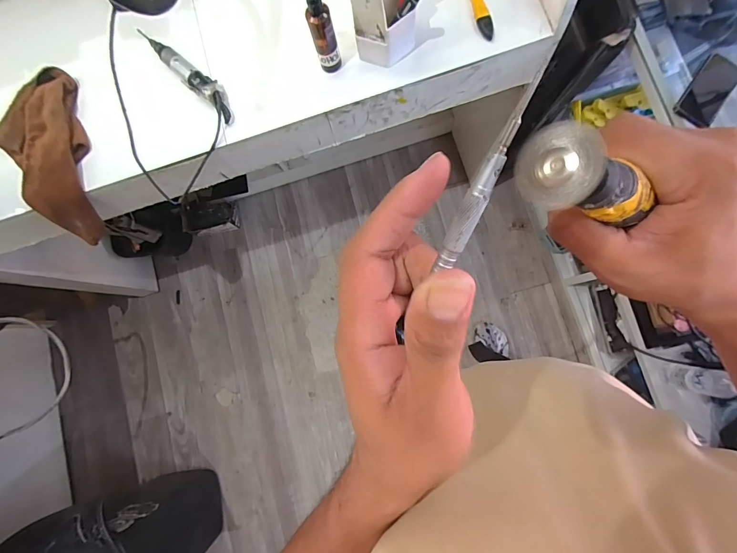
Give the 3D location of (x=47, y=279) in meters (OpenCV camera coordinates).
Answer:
(-0.863, 0.008, 0.984)

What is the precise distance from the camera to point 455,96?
0.70m

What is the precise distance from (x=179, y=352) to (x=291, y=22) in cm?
117.4

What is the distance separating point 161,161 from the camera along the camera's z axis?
0.69 metres

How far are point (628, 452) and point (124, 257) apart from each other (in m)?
1.46

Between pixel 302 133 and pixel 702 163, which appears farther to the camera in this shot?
pixel 302 133

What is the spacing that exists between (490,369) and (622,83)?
1.06 m

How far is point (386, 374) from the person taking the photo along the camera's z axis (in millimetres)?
155

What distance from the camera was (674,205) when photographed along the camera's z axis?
168 millimetres

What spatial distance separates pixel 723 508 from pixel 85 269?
1324mm

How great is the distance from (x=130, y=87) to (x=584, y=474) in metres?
0.87

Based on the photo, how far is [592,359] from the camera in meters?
1.25

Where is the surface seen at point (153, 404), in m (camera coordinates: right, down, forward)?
(-0.807, 0.481, 1.375)

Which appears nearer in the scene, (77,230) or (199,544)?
(77,230)

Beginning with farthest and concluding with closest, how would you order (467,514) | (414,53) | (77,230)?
1. (77,230)
2. (414,53)
3. (467,514)

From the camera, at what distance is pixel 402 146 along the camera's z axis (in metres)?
1.37

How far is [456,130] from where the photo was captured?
1.31 m

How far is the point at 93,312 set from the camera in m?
1.29

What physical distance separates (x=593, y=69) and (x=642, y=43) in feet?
0.29

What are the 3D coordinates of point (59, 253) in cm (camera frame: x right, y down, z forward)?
(-80.1, -5.9, 94.8)

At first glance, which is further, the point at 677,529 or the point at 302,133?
the point at 302,133

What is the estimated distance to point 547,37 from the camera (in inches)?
24.33

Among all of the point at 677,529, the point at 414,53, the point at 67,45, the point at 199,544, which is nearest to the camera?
the point at 677,529
